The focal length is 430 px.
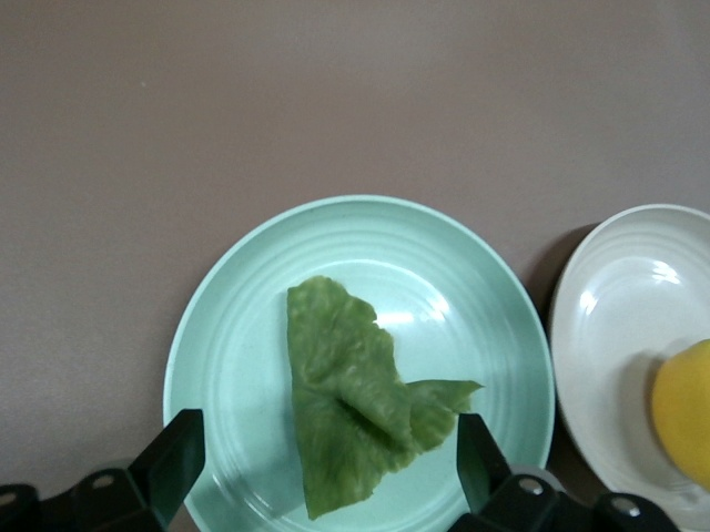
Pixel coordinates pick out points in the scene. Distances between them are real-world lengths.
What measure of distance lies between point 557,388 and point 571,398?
0.02m

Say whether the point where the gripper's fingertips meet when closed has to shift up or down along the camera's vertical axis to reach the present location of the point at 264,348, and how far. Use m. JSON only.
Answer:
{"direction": "up", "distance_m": 0.023}

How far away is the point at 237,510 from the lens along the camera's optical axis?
0.20 metres

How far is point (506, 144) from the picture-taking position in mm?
290

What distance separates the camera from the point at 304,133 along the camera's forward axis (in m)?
0.26

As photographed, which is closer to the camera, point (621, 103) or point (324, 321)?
point (324, 321)

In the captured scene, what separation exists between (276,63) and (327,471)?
0.762ft

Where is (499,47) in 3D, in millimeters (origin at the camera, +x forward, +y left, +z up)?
(305, -101, 160)

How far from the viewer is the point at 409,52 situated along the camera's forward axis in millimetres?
287

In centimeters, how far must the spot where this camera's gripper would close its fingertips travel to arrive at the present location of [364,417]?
5.2

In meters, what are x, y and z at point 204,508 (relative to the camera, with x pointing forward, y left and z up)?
(0.185, 0.067, -0.103)

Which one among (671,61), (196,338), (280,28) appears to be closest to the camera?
(196,338)

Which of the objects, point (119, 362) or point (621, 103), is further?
point (621, 103)

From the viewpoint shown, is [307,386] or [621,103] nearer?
[307,386]

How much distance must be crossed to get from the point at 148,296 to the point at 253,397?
75 millimetres

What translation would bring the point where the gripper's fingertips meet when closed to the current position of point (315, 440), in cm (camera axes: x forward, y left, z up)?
(4.2, 1.0, -2.0)

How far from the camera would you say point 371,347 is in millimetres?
224

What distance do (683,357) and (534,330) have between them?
0.10m

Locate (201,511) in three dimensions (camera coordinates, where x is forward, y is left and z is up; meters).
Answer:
(0.184, 0.068, -0.104)

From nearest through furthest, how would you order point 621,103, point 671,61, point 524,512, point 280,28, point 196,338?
point 524,512
point 196,338
point 280,28
point 621,103
point 671,61

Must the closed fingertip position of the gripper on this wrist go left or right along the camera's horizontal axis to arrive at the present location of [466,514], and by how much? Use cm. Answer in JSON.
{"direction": "right", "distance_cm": 3.3}

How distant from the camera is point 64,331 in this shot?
208mm

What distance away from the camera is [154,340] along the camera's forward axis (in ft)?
0.71

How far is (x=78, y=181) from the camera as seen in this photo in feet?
0.73

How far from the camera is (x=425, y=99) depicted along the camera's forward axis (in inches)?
11.11

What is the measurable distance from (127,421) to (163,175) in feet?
0.42

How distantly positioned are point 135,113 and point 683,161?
38.3 cm
